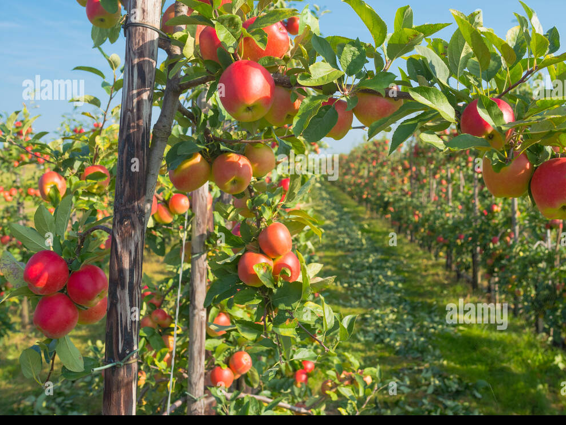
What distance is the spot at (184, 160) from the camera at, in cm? 82.7 centimetres
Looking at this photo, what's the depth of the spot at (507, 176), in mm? 652 millimetres
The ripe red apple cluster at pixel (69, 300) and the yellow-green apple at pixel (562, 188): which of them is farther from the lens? the ripe red apple cluster
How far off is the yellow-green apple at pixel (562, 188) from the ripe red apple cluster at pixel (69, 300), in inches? 27.8 inches
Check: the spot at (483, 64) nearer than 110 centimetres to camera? yes
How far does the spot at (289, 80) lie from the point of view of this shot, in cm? 72.2 centimetres
